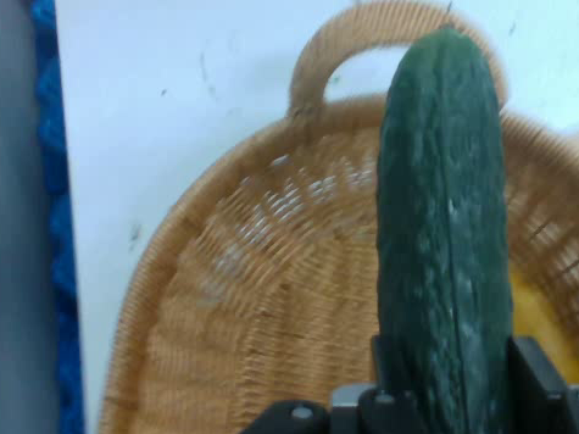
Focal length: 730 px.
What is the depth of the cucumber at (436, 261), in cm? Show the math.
Actual size ~ 3.0 cm
Edges: (379, 266), (508, 256)
Size in the image = sqrt((508 - 379)**2 + (266 - 256)**2) = 129 px
Distance from the camera = focal length * actual size / size in the image = 730 * 3.0 / 129 = 17.0 cm
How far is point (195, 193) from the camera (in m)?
0.378
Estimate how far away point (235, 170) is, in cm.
38.8
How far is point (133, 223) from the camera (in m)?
0.476
